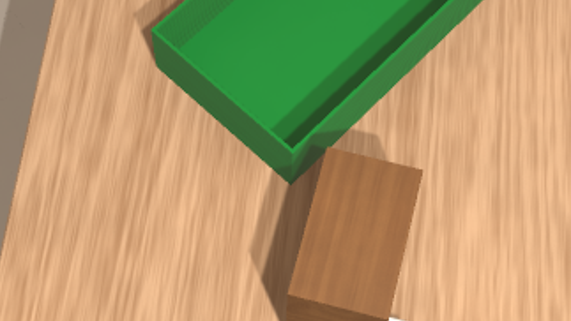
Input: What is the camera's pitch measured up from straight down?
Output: 24°
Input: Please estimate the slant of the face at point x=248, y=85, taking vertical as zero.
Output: 90°
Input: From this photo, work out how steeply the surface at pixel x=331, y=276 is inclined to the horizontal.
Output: 0°
